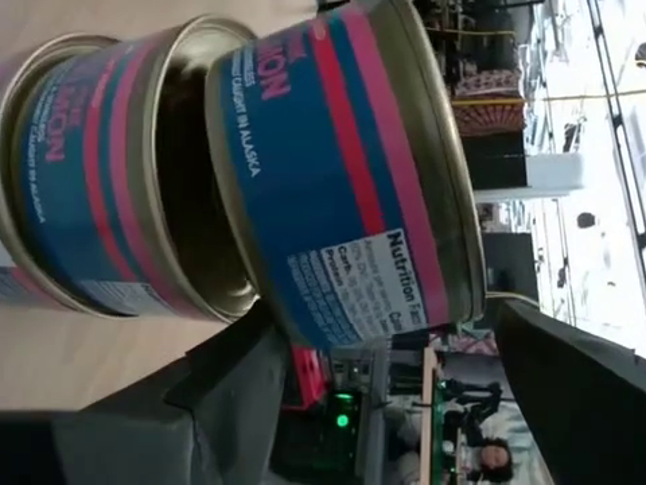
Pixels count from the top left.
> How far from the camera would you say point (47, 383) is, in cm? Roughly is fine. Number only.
16
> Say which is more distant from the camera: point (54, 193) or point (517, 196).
point (517, 196)
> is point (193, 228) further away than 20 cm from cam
no
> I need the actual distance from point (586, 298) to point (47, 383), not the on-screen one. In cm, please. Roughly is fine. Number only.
451
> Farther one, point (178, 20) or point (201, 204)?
point (178, 20)
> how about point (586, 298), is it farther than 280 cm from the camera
yes
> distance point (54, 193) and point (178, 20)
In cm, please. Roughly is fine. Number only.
17
